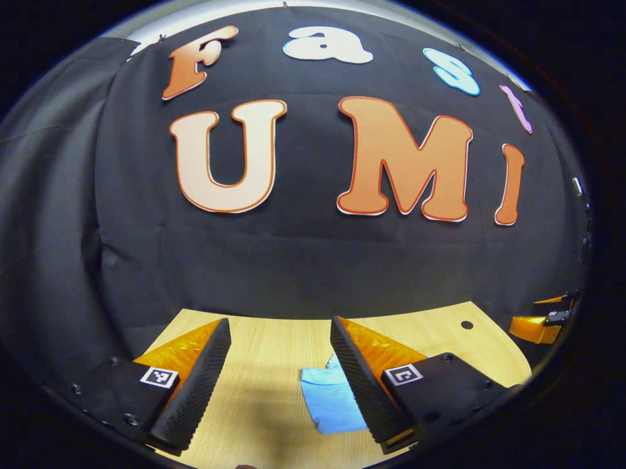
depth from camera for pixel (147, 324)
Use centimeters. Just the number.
40
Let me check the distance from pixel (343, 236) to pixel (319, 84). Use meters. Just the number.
0.28
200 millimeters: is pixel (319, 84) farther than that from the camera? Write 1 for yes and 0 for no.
1
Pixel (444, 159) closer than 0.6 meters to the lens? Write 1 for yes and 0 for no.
1
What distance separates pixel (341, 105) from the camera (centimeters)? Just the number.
26
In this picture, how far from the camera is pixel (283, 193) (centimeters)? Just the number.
30
